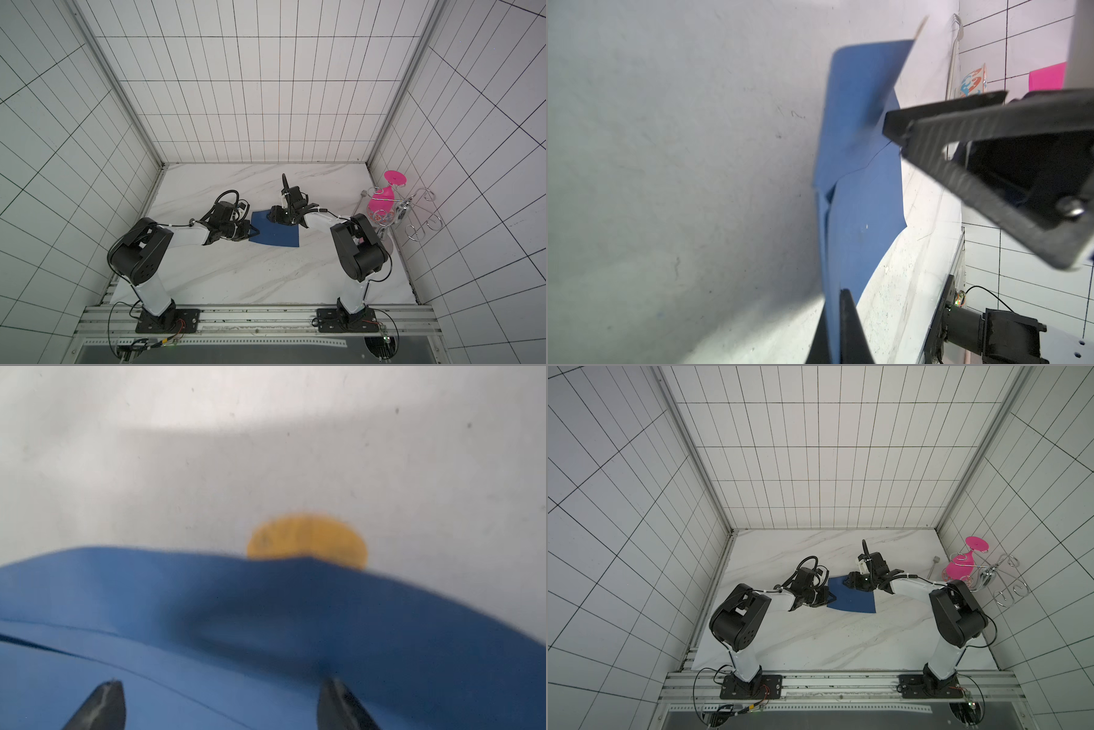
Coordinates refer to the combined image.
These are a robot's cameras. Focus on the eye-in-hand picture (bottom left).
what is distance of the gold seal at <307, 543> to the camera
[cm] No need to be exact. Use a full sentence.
Along the camera's viewing axis, the gold seal at <307, 543> is 13 cm out.
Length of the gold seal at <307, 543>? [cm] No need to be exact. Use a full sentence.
From one end to the other, the gold seal at <307, 543> is roughly 4 cm.
